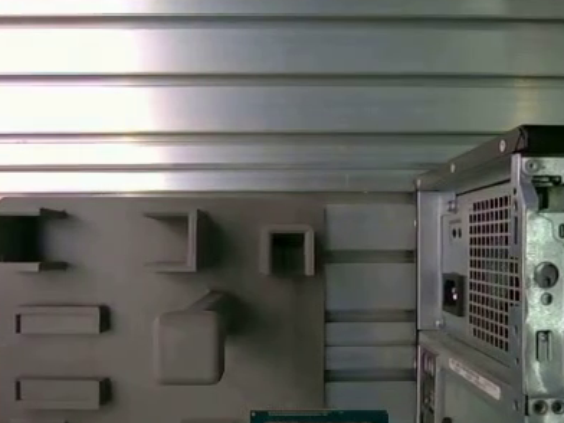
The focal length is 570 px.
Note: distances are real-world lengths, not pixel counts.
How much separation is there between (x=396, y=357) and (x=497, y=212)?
0.143 m

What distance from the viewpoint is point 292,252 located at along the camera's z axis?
0.365 meters

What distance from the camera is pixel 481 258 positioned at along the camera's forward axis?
29.7 cm

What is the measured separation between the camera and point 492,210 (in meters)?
0.283

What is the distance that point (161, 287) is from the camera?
37.2cm

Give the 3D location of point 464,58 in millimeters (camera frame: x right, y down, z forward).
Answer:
(124, -104, 390)

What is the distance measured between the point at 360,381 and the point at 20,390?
0.725ft

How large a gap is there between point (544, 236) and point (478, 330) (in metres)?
0.102

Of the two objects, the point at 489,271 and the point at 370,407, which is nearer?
the point at 489,271

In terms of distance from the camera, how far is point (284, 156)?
1.264 ft

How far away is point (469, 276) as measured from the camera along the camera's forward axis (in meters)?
0.314

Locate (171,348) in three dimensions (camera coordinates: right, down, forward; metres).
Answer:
(-0.045, 0.057, 0.233)

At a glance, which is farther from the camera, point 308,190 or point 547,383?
point 308,190

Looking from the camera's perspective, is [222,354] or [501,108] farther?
[501,108]

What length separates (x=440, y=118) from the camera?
0.387m

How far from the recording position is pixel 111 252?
1.228ft

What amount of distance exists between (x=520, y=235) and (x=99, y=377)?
0.913ft

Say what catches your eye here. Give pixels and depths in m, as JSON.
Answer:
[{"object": "grey fixture", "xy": [158, 347], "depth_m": 0.233}]
